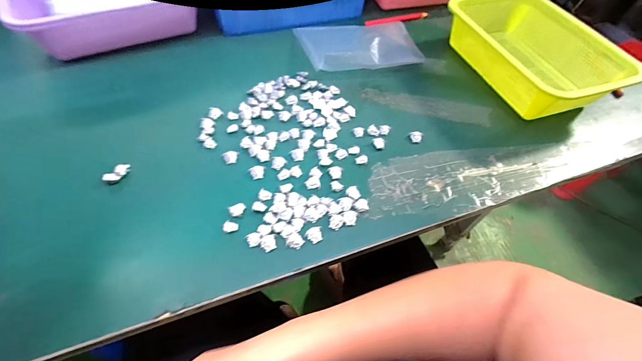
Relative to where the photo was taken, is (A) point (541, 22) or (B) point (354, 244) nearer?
(B) point (354, 244)

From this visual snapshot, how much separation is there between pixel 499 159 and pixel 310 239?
28.7 centimetres

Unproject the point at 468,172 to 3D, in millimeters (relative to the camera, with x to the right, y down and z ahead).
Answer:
(194, -11, 409)

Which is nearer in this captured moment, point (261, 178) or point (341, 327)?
point (341, 327)

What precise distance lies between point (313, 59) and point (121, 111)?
291mm

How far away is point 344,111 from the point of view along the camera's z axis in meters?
0.45

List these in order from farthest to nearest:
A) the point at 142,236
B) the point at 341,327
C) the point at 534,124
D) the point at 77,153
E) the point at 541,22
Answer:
the point at 541,22, the point at 534,124, the point at 77,153, the point at 142,236, the point at 341,327

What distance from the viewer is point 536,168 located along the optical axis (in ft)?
1.37

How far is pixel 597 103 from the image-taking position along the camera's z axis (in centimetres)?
49.7

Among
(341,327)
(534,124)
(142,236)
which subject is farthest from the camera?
(534,124)

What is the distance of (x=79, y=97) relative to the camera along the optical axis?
1.468 feet

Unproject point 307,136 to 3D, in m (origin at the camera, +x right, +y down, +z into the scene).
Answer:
(-0.018, -0.060, 0.422)

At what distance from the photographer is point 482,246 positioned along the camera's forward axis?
1139mm

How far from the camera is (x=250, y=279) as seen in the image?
1.030 ft

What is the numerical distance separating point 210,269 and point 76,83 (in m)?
0.37

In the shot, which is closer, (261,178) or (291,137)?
(261,178)

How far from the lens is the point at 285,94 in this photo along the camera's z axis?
0.47m

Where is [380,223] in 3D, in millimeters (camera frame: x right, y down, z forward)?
(69, 49, 357)

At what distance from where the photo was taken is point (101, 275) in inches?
12.36

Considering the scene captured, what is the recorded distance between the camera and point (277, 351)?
9.05 inches

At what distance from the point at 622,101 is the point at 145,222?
730 mm

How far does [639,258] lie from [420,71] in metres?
1.31

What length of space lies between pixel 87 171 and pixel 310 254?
0.29 m
